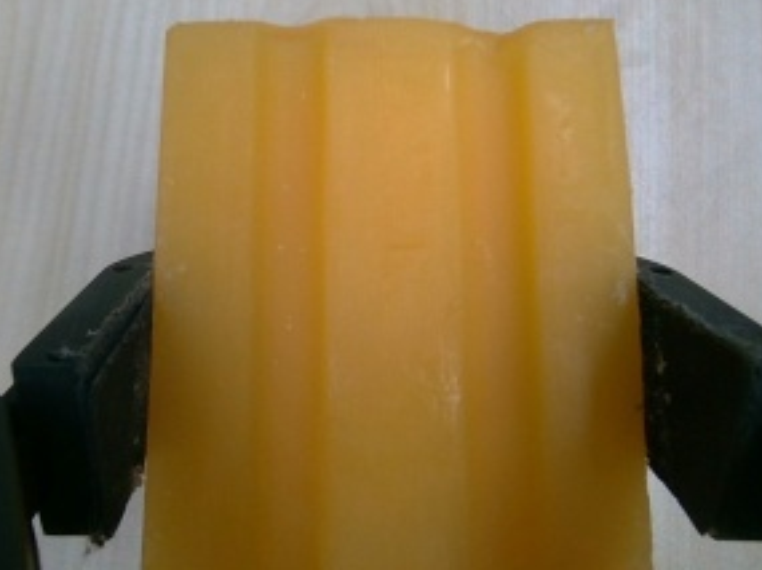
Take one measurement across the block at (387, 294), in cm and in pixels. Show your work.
Physical size ≈ 6.8 cm
Opposite edges: (153, 294), (637, 294)
Apparent size = 637 - 153 = 484 px
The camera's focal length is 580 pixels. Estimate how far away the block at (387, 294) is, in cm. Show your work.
Distance from the camera = focal length · physical size / apparent size = 580 · 6.8 / 484 = 8.1 cm
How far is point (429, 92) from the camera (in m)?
0.082
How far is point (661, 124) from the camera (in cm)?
17.5
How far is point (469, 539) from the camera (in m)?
0.076
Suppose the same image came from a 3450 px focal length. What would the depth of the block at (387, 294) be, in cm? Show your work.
Distance from the camera = focal length · physical size / apparent size = 3450 · 6.8 / 484 = 48.5 cm
